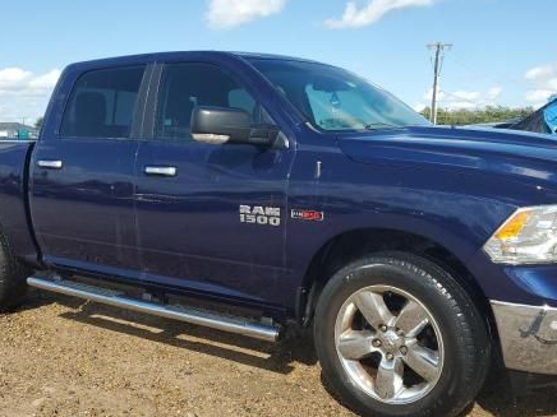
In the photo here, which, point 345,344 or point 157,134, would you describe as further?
point 157,134

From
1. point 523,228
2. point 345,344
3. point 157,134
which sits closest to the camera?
point 523,228

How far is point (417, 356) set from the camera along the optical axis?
10.9 feet

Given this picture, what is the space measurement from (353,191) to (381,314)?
628 millimetres

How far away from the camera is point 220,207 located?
12.7 ft

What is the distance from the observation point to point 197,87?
4357 mm

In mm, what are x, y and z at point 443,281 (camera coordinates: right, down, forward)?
(782, 344, 3207)

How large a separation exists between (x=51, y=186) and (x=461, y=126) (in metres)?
2.79

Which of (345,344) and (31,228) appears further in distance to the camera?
(31,228)

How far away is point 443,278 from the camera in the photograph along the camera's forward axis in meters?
3.21

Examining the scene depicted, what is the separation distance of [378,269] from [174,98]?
73.3 inches

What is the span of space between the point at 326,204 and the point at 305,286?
1.69ft

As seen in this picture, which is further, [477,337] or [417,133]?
[417,133]

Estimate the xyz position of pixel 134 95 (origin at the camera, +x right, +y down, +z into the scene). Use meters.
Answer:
(-0.95, -0.75, 4.61)

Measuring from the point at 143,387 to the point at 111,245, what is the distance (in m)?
0.99

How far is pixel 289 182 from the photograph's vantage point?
143 inches

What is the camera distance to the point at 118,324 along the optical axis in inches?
209

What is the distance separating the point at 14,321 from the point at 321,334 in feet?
9.69

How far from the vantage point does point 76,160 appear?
4.68 metres

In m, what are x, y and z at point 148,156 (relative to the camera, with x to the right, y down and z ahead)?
(-0.80, -0.32, 4.27)

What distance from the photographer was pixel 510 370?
3123 mm

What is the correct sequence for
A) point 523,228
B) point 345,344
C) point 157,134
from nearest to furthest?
1. point 523,228
2. point 345,344
3. point 157,134

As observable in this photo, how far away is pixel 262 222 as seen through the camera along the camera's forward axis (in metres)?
3.73
